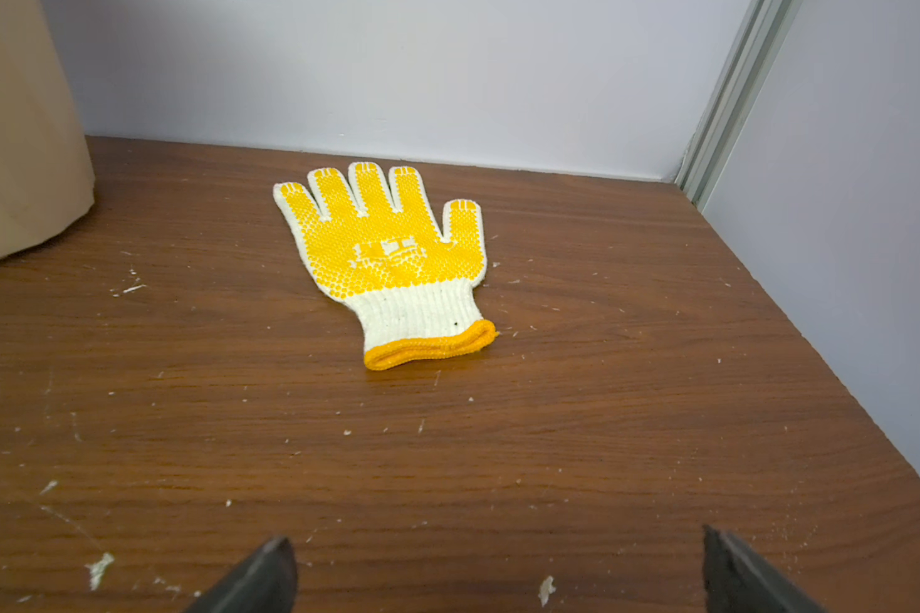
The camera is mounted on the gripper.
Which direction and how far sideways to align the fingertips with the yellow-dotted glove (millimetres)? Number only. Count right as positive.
-57
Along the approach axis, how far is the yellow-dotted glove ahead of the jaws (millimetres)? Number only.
201
